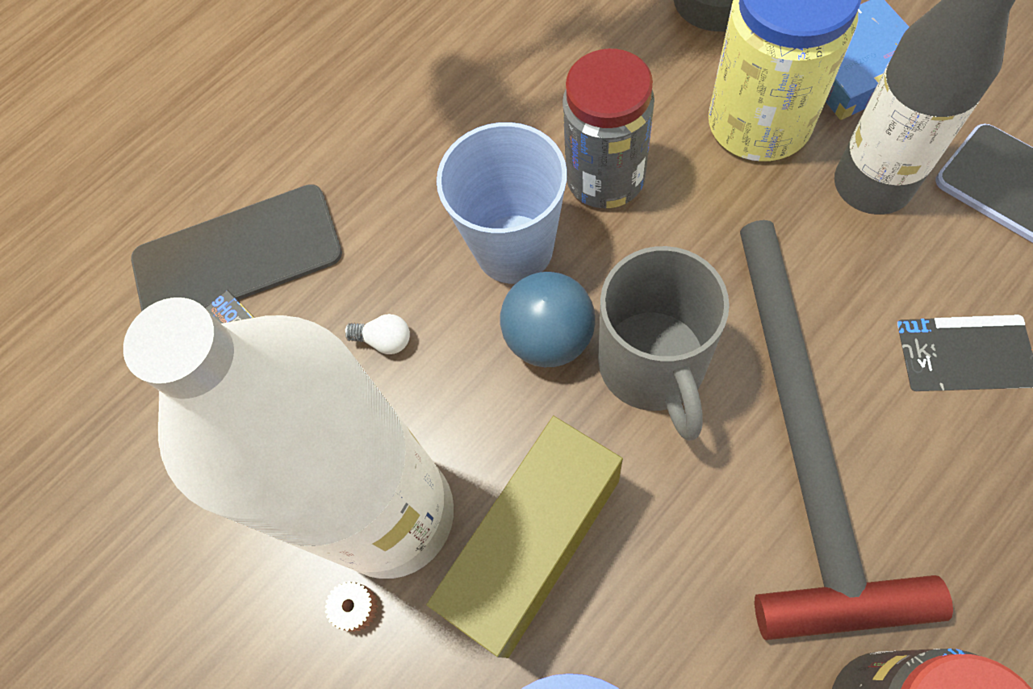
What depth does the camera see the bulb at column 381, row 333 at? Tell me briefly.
Roughly 56.2 centimeters from the viewpoint.

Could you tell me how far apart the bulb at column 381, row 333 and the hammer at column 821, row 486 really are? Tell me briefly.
About 31.3 centimeters, straight-line.

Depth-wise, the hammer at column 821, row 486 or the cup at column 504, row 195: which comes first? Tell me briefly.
the hammer

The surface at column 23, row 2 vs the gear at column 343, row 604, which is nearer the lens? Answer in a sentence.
The gear at column 343, row 604 is the nearer one.

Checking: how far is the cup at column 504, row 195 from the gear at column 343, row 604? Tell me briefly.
~31.2 centimeters

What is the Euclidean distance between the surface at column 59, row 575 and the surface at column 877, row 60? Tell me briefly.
Approximately 71.5 centimeters.

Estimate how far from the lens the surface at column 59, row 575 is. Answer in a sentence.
It's about 54.4 centimeters away.

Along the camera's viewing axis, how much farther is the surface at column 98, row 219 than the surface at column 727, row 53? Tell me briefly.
10.0 centimeters behind.

